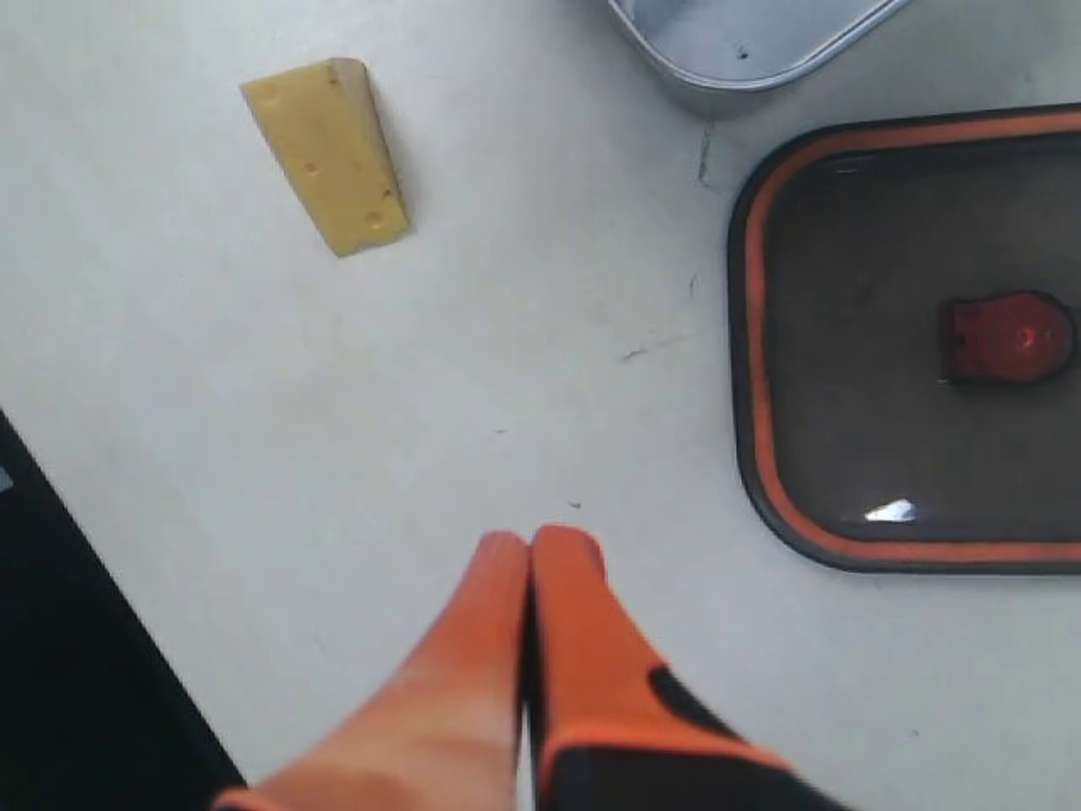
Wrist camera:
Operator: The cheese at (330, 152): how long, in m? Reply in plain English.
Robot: Along its longest axis, the cheese at (330, 152) measures 0.07m.
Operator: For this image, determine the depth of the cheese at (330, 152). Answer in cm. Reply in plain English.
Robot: Looking through the camera, the cheese at (330, 152) is about 30cm away.
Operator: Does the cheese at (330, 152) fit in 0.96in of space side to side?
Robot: no
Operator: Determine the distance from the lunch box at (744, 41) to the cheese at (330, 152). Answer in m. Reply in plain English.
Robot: The vector from the lunch box at (744, 41) to the cheese at (330, 152) has a length of 0.16m.
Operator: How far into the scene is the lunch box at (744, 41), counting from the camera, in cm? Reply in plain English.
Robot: The distance between the lens and the lunch box at (744, 41) is 31cm.
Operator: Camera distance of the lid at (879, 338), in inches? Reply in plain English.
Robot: The camera is separated from the lid at (879, 338) by 12in.
